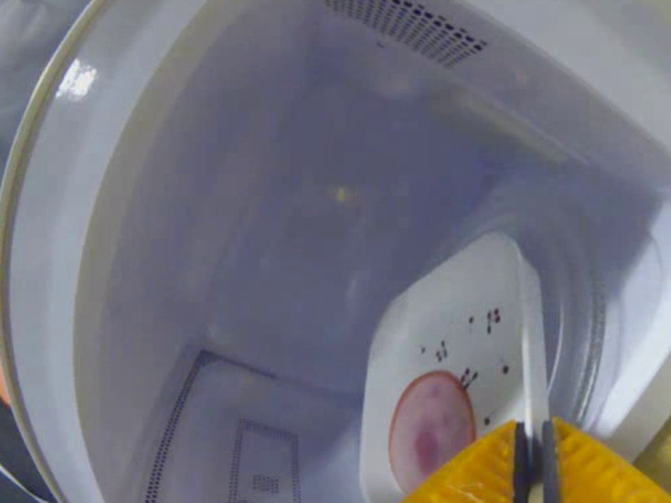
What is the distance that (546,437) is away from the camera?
0.349 ft

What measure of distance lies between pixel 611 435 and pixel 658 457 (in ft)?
0.135

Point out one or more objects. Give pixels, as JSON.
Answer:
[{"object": "white square plate", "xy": [462, 342]}]

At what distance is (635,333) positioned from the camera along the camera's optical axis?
0.125 metres

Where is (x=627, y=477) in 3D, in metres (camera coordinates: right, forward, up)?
(0.068, 0.075, -0.069)

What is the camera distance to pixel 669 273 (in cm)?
12.0

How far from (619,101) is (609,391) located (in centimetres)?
11.9

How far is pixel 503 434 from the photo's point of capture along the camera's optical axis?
0.382 ft

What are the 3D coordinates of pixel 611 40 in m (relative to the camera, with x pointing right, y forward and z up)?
(0.070, 0.087, 0.071)

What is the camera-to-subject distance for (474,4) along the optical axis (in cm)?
9.1

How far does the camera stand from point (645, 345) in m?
0.118

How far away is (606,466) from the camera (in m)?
0.083

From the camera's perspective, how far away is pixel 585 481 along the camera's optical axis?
3.17 inches
